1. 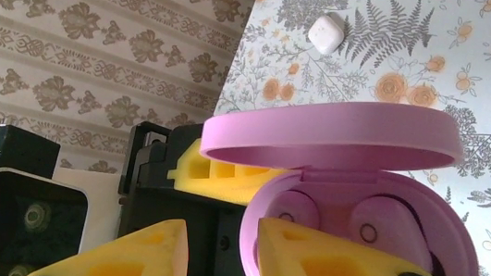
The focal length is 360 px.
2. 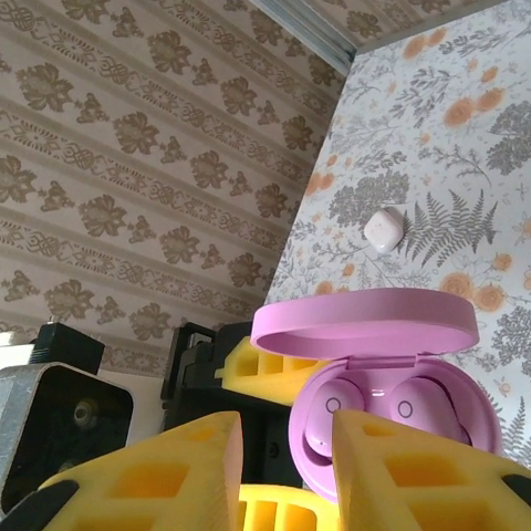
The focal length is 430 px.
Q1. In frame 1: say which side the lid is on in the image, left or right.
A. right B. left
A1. A

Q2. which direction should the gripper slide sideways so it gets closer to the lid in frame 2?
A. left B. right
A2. B

